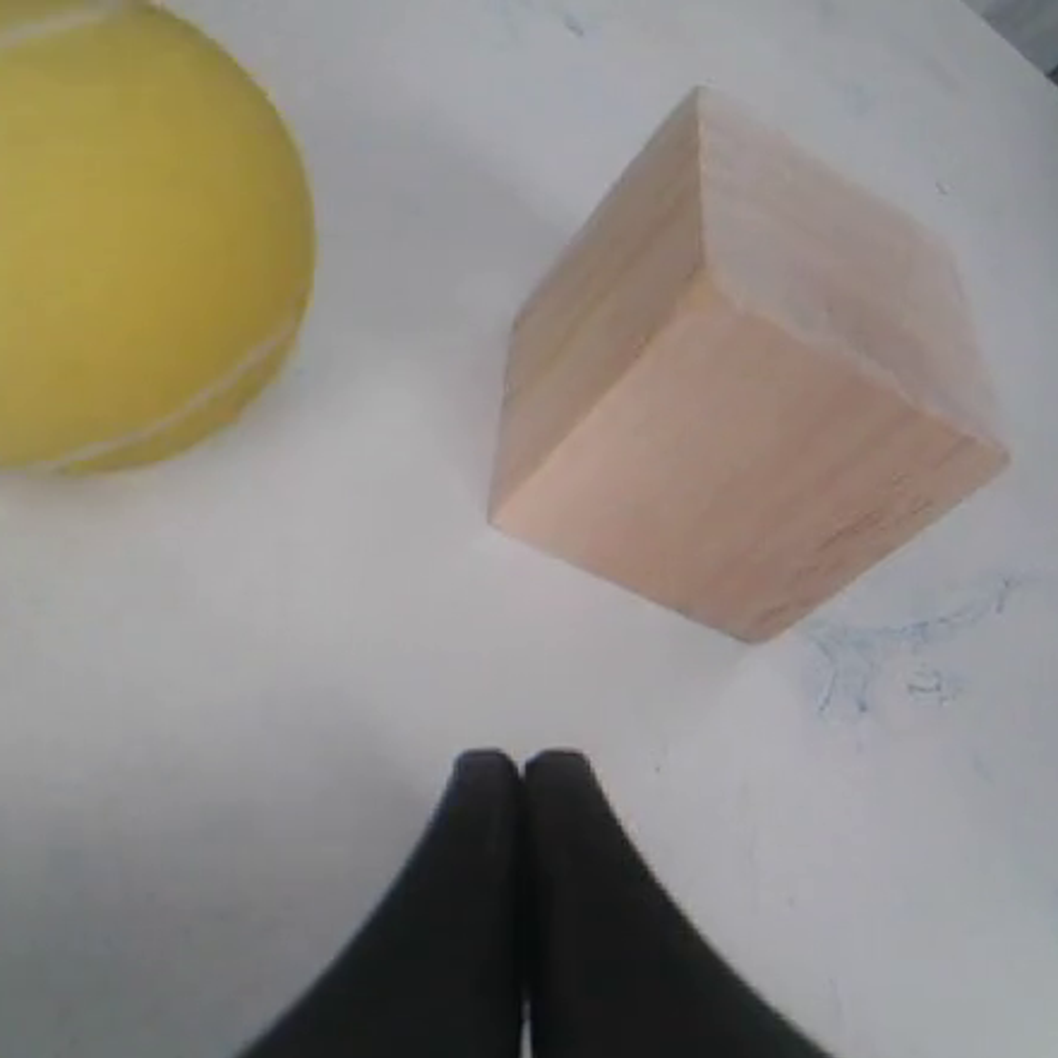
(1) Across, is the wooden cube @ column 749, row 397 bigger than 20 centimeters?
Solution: no
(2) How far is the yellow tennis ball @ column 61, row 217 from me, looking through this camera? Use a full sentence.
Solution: The camera sees the yellow tennis ball @ column 61, row 217 at a depth of 13.3 centimeters.
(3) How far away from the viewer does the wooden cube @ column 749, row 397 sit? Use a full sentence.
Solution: From where the picture was taken, the wooden cube @ column 749, row 397 is about 17.5 centimeters away.
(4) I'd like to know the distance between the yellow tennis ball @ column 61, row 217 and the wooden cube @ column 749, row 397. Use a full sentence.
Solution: The vector from the yellow tennis ball @ column 61, row 217 to the wooden cube @ column 749, row 397 has a length of 9.7 centimeters.
